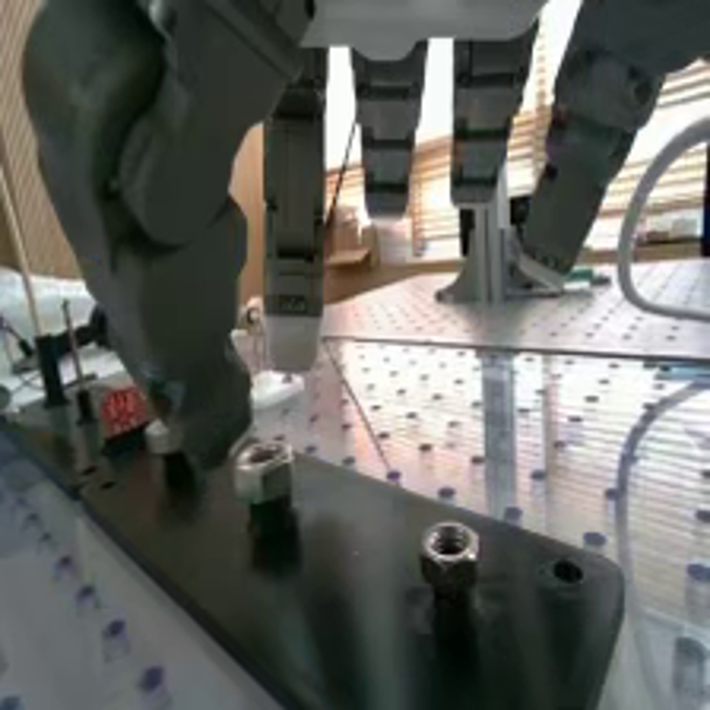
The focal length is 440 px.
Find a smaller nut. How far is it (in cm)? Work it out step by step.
Pixel: (261, 470)
Endpoints: (236, 472), (290, 472)
Span in pixels = 290 − 236 = 54 px
Physical span ≈ 1.7 cm
Distance = focal length × physical span ÷ span in pixels = 440 × 1.7 ÷ 54 = 13.9 cm
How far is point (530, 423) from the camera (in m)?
0.201
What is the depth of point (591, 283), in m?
0.472
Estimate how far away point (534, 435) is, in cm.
18.8
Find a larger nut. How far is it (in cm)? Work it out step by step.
Pixel: (448, 549)
Endpoints: (423, 559), (477, 559)
Span in pixels = 477 − 423 = 54 px
Physical span ≈ 1.2 cm
Distance = focal length × physical span ÷ span in pixels = 440 × 1.2 ÷ 54 = 9.8 cm
